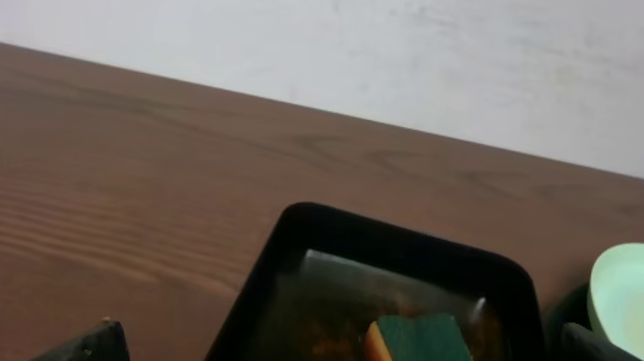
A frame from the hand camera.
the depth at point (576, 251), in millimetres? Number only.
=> 438
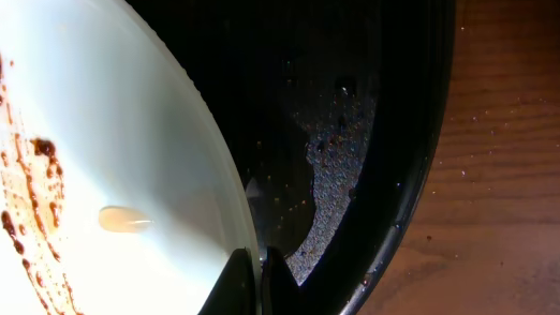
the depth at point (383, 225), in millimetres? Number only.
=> 136
